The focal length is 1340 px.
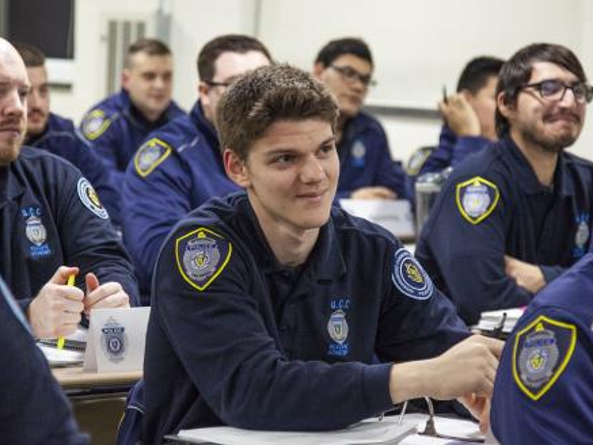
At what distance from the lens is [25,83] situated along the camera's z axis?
3.50 m

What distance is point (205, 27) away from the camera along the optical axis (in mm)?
8340

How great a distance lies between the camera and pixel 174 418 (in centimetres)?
237

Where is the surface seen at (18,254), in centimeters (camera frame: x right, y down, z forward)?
(-70, 8, 337)

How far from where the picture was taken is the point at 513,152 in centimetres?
416

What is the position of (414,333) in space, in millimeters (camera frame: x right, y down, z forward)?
(228, 214, 2599)

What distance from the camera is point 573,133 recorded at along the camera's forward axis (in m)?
4.26

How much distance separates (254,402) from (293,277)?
0.32 meters

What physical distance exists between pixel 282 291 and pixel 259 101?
0.35 metres

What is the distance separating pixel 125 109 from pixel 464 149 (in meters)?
2.27

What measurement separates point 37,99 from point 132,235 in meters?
1.48

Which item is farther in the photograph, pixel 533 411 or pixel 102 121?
pixel 102 121

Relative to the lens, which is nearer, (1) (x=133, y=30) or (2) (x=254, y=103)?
(2) (x=254, y=103)

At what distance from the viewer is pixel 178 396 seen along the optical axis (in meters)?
2.39

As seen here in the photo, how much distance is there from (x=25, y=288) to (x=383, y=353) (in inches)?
44.6

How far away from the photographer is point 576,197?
13.7 ft

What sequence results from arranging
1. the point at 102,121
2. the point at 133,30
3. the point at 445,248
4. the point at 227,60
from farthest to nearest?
the point at 133,30 > the point at 102,121 > the point at 227,60 > the point at 445,248

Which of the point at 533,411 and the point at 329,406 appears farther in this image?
the point at 329,406

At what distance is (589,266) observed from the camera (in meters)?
1.98

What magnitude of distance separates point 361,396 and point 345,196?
373cm

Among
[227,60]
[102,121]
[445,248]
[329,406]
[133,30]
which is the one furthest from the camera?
[133,30]

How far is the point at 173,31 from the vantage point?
27.9 ft

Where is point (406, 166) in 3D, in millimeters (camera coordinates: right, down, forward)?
(527, -270, 6453)
